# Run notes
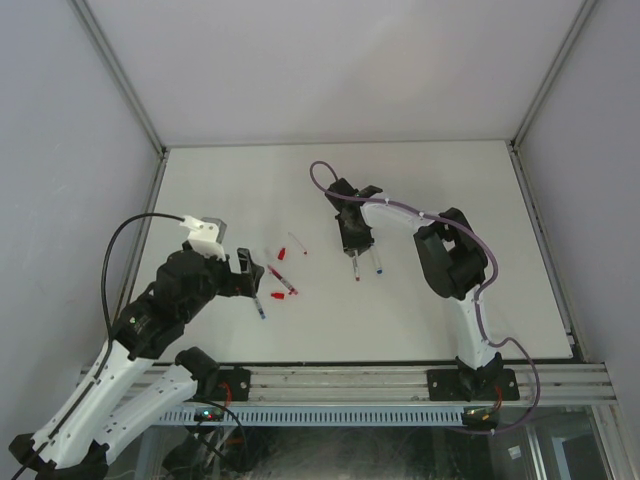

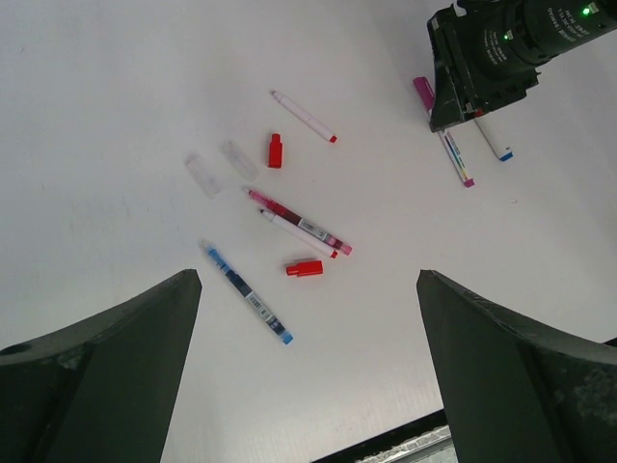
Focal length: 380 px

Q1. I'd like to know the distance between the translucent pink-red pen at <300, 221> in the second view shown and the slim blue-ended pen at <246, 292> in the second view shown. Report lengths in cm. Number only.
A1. 8.6

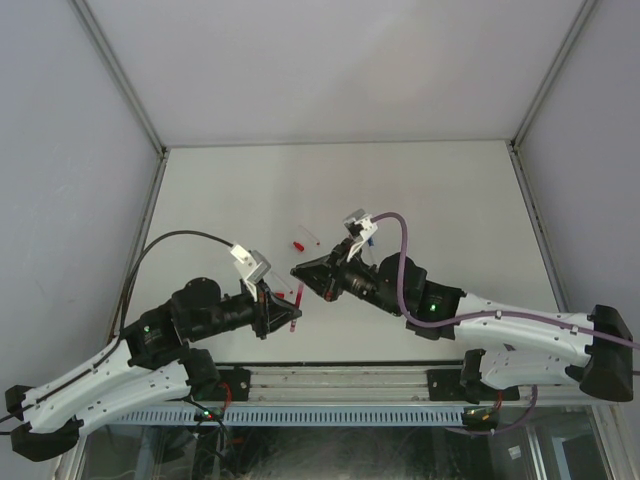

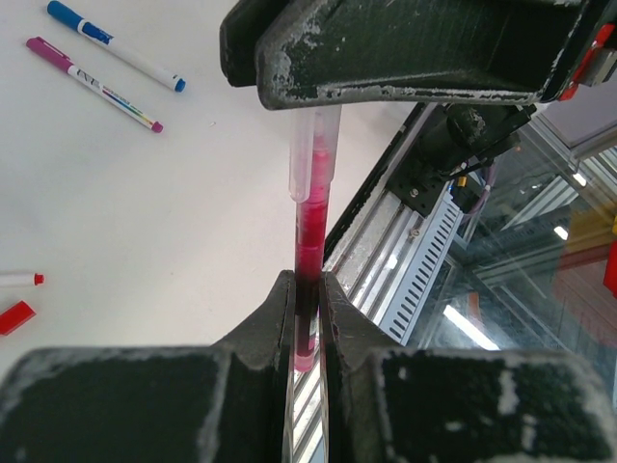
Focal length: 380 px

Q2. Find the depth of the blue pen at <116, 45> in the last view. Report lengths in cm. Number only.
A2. 38.4

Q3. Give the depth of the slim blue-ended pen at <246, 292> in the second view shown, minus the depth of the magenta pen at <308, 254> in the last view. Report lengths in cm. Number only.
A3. 22.0

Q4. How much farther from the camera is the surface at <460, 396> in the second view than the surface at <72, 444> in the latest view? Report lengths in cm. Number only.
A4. 7.8

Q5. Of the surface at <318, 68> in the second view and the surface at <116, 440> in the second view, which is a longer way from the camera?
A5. surface at <318, 68> in the second view

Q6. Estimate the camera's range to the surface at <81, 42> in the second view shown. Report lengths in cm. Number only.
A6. 37.4

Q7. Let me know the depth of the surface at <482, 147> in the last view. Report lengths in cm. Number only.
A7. 42.7

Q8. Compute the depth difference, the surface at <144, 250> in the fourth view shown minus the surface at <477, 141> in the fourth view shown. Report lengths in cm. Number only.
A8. -8.7

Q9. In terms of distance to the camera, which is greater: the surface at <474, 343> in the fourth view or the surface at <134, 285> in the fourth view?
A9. surface at <474, 343> in the fourth view

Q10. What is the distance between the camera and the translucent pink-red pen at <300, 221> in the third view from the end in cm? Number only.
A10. 36.9

